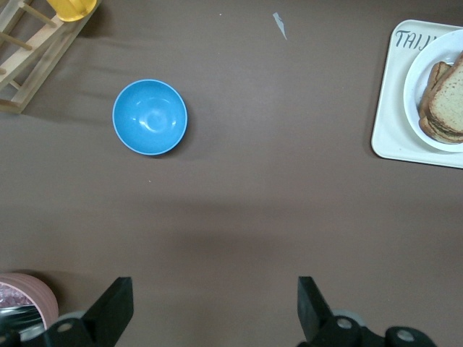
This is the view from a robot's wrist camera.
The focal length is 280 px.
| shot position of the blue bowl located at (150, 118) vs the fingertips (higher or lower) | higher |
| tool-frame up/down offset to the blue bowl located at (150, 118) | up 14.1 cm |
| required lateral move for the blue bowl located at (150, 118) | left |
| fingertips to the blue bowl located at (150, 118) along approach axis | 39.2 cm |
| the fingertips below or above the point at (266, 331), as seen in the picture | above |
